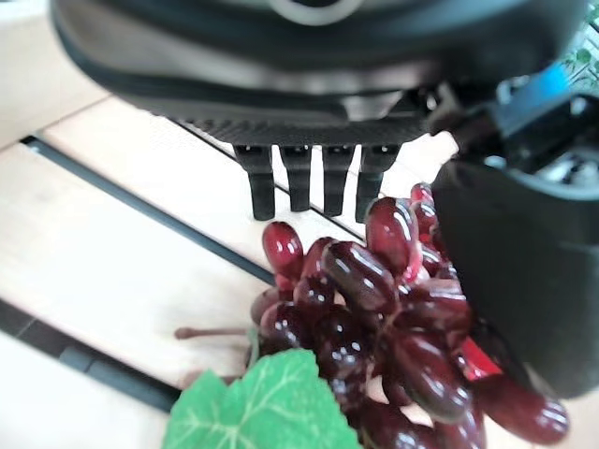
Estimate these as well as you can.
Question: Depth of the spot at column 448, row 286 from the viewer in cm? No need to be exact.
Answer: 9cm

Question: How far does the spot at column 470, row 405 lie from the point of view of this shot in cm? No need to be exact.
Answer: 8cm

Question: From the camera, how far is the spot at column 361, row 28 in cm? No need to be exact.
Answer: 4cm

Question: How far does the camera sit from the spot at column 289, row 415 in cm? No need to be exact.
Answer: 7cm

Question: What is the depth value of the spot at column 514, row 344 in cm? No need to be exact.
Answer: 7cm

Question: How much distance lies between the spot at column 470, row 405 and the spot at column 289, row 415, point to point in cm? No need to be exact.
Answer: 5cm

